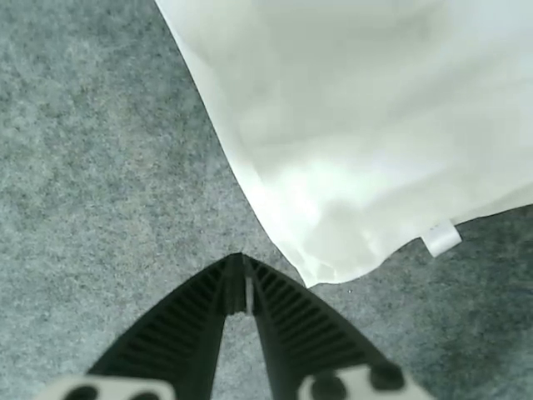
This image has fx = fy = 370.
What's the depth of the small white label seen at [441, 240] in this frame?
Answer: 17.6 cm
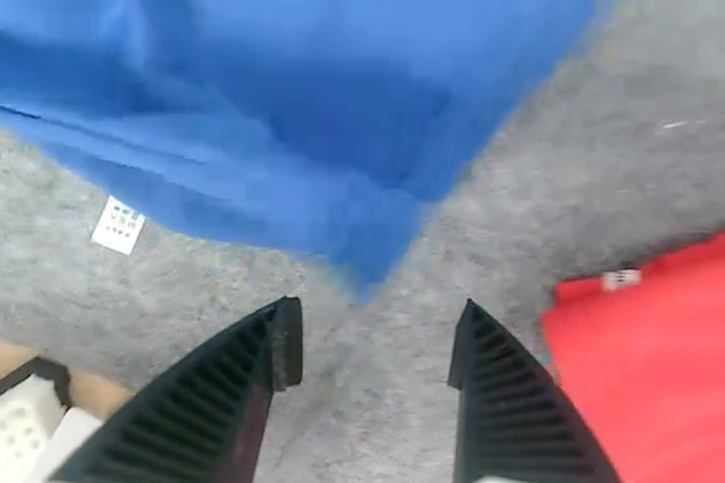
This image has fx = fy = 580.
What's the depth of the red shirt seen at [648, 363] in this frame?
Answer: 20.3 cm
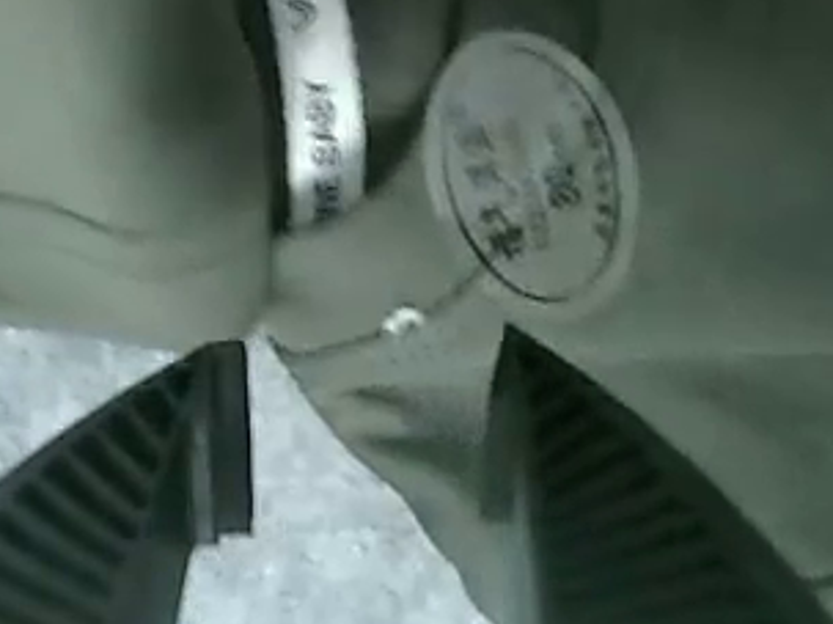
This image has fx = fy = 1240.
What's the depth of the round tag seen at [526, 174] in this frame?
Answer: 17.0 cm
